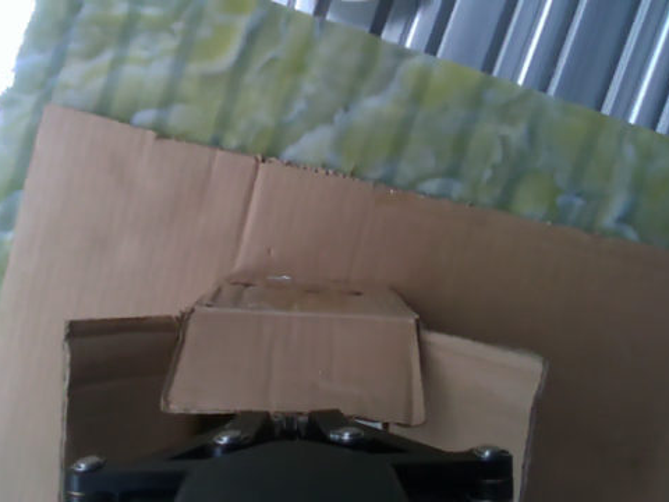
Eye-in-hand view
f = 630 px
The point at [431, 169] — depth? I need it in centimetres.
42 cm
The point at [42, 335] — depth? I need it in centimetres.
41 cm
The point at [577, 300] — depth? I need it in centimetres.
42 cm
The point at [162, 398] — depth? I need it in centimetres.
25 cm
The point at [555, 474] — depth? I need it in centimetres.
42 cm
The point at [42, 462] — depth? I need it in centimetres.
41 cm
